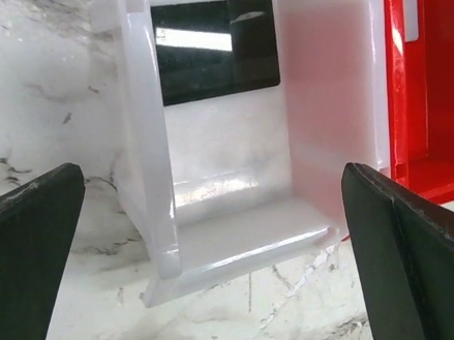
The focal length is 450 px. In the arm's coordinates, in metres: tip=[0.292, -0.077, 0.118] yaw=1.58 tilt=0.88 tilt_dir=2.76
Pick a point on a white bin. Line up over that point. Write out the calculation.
White bin: at (236, 158)
Spot straight below the gripper: (138, 138)
Offset right in the picture ≈ 0.058 m
Offset up in the picture ≈ -0.016 m
Picture right, in the arm's axes = (cos(yaw), sin(yaw)) = (cos(1.58), sin(1.58)) = (-0.009, 1.000)
Picture up, in the arm's axes = (-sin(yaw), cos(yaw)) = (-1.000, -0.009)
Move = offset right × picture right + offset up × picture up = 0.058 × (-0.009, 1.000) + (-0.016) × (-1.000, -0.009) = (0.015, 0.058) m
Target = tip + move = (0.292, -0.077) + (0.015, 0.058) = (0.307, -0.019) m
Length of the move = √(0.015² + 0.058²) = 0.060 m
Lined up to begin with (within 0.02 m)? 0.060 ≥ 0.02, so no
